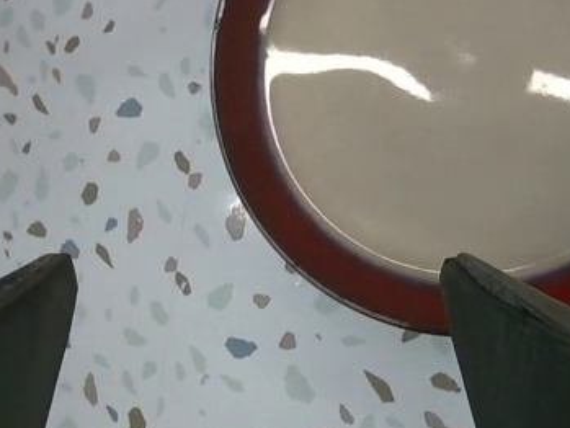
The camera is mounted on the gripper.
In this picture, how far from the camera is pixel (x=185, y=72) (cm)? 33.8
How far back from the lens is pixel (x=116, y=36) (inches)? 14.1
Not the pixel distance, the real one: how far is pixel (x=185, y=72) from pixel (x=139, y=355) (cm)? 16.7
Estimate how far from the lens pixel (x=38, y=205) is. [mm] 410
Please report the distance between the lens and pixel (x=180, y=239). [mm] 353
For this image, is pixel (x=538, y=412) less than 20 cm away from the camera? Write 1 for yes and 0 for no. 1
